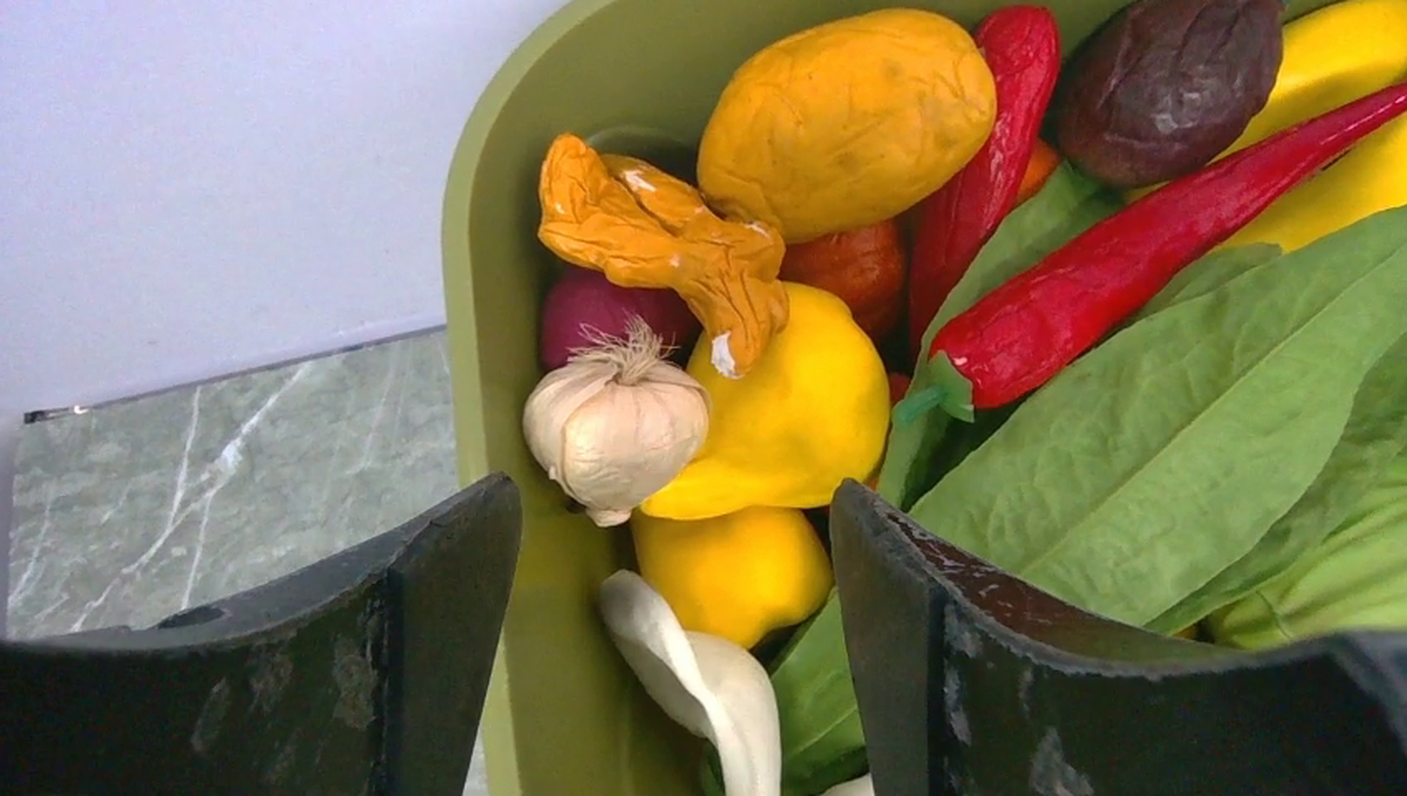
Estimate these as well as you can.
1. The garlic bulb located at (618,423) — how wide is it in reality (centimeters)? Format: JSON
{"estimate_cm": 4.5}
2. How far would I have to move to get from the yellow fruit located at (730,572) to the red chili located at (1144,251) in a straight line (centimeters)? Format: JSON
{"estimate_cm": 15.6}
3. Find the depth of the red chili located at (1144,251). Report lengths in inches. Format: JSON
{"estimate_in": 8.1}
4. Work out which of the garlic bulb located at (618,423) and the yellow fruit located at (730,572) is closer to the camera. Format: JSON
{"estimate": "garlic bulb"}
